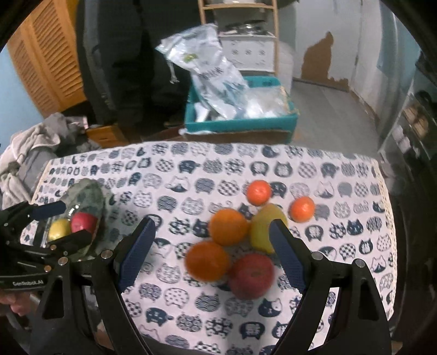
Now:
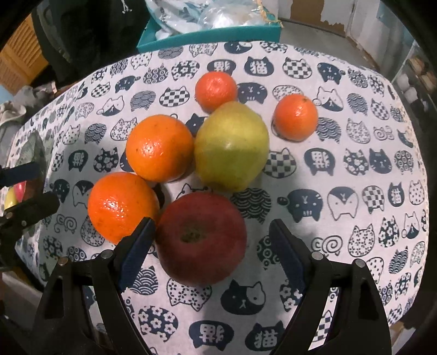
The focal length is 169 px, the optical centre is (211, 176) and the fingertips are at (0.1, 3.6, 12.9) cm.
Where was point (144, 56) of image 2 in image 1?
[202, 146]
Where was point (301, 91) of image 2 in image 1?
[307, 186]
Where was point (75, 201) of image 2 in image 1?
[152, 252]
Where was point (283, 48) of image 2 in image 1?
[300, 153]
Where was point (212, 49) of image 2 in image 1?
[253, 151]
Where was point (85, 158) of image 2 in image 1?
[160, 222]
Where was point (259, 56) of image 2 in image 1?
[284, 161]
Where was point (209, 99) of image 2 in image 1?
[255, 200]
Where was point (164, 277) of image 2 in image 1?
[223, 299]
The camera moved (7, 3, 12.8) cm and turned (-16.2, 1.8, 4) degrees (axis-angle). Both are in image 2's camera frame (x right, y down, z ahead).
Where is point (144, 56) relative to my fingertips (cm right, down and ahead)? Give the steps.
In image 1: (202, 146)
Lens distortion: too large to triangulate
Depth by eye ≈ 20.8 cm
Right of the camera ≈ -10.8 cm
Down from the camera ≈ -19.6 cm
Offset = (right, down, depth) - fingertips = (-10.8, -19.6, 20.8) - (0.1, 3.6, 12.9) = (-10.9, -23.2, 7.9) cm
Between the fingers? no
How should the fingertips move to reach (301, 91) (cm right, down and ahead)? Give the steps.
In image 1: (307, 186)
Lens distortion: too large to triangulate
Depth by eye ≈ 17.5 cm
Right of the camera ≈ 11.7 cm
Down from the camera ≈ -11.0 cm
Offset = (right, down, depth) - fingertips = (11.7, -11.0, 17.5) - (0.1, 3.6, 12.9) = (11.6, -14.6, 4.6) cm
Between the fingers? no
